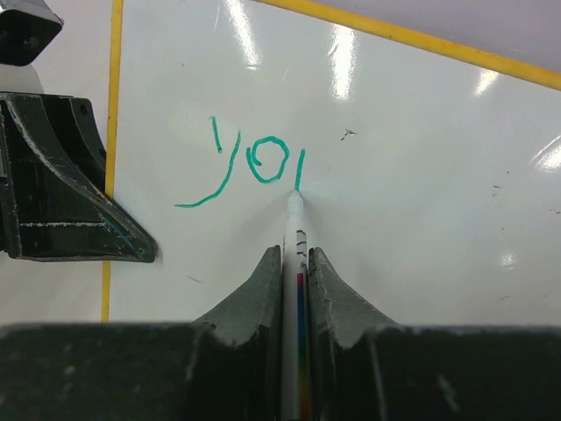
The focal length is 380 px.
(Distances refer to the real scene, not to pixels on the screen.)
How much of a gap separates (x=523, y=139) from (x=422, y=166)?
42 millimetres

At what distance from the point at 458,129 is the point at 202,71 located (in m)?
0.123

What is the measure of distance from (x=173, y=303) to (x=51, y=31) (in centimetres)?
18.8

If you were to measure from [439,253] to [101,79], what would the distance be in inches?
18.53

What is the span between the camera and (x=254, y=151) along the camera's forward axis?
0.194 metres

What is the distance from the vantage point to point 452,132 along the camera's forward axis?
15.9 centimetres

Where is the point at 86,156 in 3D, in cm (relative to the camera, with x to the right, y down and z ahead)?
(-12.9, -3.6, 25.9)

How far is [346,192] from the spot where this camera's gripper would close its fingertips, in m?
0.051

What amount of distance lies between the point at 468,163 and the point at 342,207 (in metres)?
0.061

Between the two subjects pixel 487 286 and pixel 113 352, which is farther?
pixel 487 286

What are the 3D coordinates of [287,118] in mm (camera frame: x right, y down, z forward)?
(4, -44, 182)

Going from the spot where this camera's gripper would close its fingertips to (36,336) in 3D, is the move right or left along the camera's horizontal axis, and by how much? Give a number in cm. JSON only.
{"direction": "left", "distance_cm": 2.9}

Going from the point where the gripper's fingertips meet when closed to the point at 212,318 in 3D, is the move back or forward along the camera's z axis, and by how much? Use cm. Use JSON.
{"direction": "back", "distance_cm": 6.9}

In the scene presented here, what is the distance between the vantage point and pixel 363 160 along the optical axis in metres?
0.177

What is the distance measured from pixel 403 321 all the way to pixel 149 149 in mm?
169

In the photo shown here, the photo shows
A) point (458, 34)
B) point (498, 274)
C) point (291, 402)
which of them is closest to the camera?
point (291, 402)

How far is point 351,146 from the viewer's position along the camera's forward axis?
0.580 ft

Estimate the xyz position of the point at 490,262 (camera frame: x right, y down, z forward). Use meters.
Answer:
(0.098, 0.024, 0.171)

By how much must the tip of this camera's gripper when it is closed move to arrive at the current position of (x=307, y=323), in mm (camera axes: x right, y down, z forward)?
(1, 15, -41)

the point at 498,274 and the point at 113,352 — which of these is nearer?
the point at 113,352

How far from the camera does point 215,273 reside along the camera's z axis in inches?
9.09

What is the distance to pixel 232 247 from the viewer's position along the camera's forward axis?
220mm

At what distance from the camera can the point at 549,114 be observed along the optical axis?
14.4 centimetres

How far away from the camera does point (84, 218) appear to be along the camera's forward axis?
0.237 m

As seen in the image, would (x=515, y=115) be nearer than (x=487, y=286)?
Yes

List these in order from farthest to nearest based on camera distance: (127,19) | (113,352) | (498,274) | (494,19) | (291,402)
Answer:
1. (494,19)
2. (127,19)
3. (498,274)
4. (291,402)
5. (113,352)

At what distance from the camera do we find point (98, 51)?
51.0 centimetres
